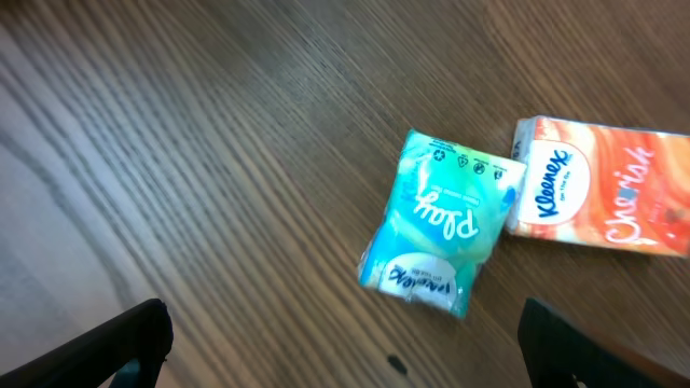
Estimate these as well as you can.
Q1. How wide is the teal packet, so I know how far to open the claw? A rough figure will do.
A1. 47 millimeters

Q2. Please tell me the depth of the orange Kleenex pack as seen from the camera. A rough figure will do.
A2. 144 millimeters

Q3. Please report the distance between the lens and the teal packet. A rough figure will do.
A3. 140 millimeters

